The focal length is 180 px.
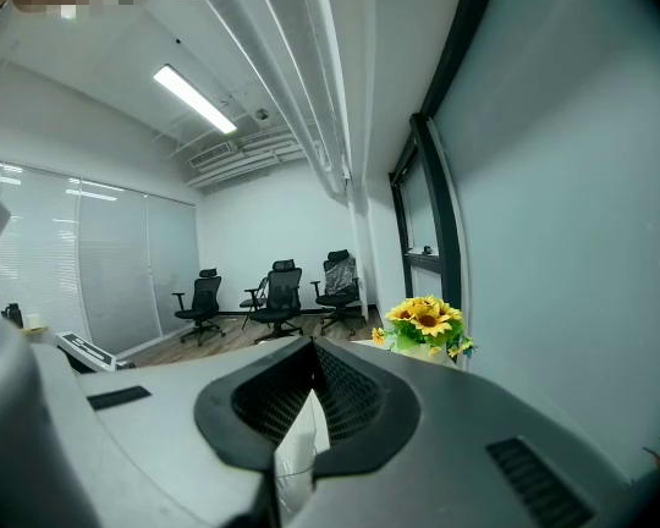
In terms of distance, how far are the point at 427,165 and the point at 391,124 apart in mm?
352

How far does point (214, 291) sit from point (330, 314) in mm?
1916

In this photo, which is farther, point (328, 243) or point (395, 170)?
point (328, 243)

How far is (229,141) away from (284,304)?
2685 mm

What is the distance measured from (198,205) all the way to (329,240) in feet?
9.147

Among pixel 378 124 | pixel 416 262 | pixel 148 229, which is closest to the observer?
pixel 378 124

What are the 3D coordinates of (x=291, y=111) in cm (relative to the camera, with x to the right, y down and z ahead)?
(-23.2, -97.4, 93.6)

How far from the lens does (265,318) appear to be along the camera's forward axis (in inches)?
78.11

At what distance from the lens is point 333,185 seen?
8.425ft

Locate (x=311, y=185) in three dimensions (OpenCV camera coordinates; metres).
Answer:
(-0.310, -1.335, 2.924)

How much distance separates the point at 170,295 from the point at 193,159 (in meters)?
2.415

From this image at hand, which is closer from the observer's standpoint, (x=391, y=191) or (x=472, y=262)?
(x=472, y=262)

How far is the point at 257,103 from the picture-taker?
1813 millimetres

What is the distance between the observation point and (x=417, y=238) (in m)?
1.589

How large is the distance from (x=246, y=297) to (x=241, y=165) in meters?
2.392

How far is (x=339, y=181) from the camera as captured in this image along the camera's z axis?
7.457 ft

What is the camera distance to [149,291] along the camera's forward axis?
2056 millimetres

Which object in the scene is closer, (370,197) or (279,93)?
(279,93)

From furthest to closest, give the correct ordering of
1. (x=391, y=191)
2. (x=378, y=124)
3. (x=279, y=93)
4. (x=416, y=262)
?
(x=391, y=191)
(x=416, y=262)
(x=378, y=124)
(x=279, y=93)

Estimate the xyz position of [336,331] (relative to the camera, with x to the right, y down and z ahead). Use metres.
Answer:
(0.096, 0.903, 2.397)

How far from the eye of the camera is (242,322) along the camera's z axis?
300.2 cm

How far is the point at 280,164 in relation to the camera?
116.44 inches

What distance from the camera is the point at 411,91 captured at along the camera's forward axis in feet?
2.100
